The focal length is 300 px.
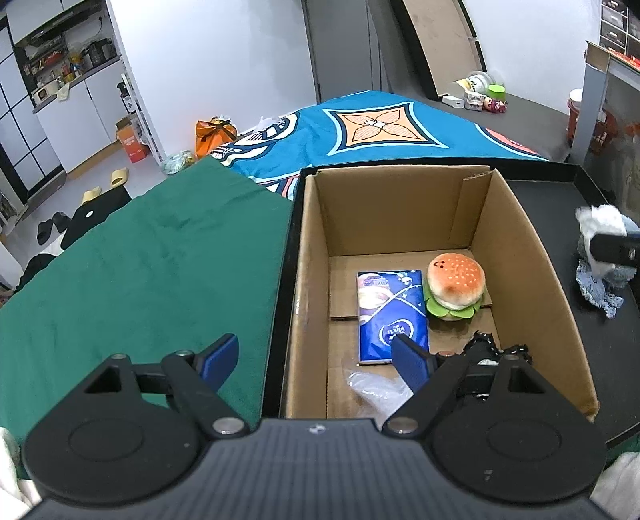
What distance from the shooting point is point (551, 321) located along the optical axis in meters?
0.134

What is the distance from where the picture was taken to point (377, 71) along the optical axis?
108.6 cm

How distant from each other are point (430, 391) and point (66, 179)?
2.895 metres

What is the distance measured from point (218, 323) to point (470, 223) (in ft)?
0.831

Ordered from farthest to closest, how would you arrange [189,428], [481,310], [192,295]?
[192,295]
[481,310]
[189,428]

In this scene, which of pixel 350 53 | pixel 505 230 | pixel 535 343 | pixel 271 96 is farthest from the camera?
pixel 271 96

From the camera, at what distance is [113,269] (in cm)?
34.7

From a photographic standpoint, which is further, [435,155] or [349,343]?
[435,155]

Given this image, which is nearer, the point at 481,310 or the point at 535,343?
the point at 535,343

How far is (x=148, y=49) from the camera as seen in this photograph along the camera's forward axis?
2.836 feet

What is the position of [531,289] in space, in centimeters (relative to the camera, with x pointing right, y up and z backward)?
(14.2, -1.4, -15.9)

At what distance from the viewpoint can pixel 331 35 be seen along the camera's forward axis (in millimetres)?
1136

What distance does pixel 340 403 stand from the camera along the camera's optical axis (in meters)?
0.195

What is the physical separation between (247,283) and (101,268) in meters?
0.249

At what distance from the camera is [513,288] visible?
0.603 feet

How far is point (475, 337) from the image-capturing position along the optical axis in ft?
0.598

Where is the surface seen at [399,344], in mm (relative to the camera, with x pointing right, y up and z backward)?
(37, -34, -125)

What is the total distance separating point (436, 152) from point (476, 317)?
11.12 inches

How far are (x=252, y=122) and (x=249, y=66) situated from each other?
30.7 centimetres

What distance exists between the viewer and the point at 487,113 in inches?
22.02

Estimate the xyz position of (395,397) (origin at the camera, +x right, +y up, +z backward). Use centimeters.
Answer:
(4.6, -7.5, -15.6)

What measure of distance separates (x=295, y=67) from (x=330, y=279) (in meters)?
1.524

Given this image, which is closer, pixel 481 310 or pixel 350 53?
pixel 481 310
